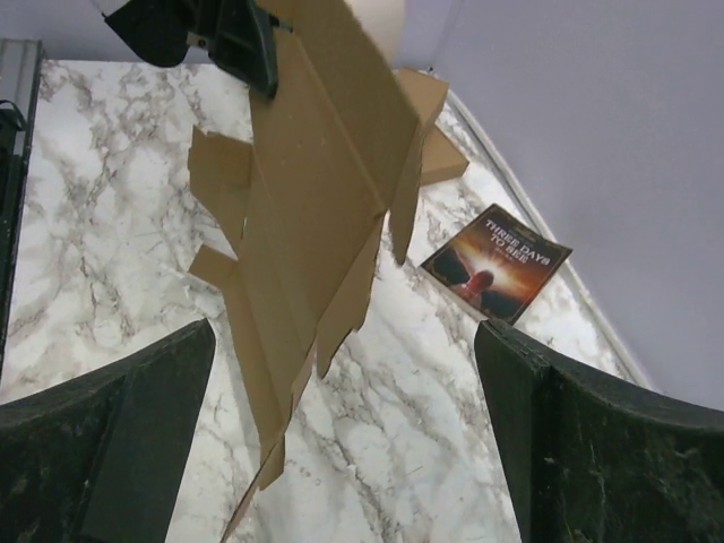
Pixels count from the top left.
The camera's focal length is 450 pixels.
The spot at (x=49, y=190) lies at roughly 0.565 m from the camera.
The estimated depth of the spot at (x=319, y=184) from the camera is 0.251 m.
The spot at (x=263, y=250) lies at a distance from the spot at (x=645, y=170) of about 0.507 m.
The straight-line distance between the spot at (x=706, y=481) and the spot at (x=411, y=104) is 0.153 m.
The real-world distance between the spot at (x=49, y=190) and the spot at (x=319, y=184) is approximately 0.496 m.
